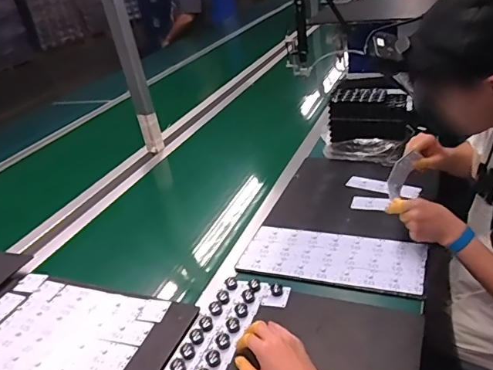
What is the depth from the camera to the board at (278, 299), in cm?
80.5
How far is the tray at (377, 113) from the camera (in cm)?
119.7
